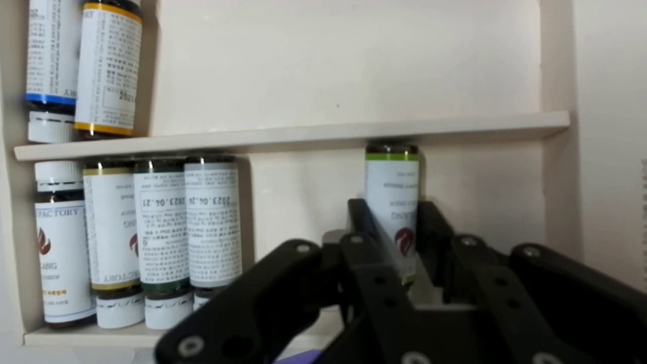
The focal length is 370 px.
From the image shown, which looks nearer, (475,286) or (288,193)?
(475,286)

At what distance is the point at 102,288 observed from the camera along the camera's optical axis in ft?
0.556

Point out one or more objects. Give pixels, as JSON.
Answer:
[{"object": "green band", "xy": [391, 157]}]

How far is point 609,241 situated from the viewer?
148 millimetres

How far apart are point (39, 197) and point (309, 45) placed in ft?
0.476

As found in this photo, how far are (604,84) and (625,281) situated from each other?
0.079 metres

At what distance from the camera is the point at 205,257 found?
6.52 inches

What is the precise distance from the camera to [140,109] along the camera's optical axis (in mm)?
188

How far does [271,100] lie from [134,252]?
3.82 inches

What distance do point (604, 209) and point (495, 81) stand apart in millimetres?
71

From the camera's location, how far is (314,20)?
179 millimetres

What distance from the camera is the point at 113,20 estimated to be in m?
0.165

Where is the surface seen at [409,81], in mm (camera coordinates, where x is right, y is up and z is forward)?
(40, 49, 177)

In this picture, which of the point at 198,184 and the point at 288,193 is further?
the point at 288,193

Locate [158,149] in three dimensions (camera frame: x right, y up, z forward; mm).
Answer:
(-73, 15, 163)

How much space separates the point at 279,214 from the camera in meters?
0.187

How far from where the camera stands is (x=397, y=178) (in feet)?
0.518
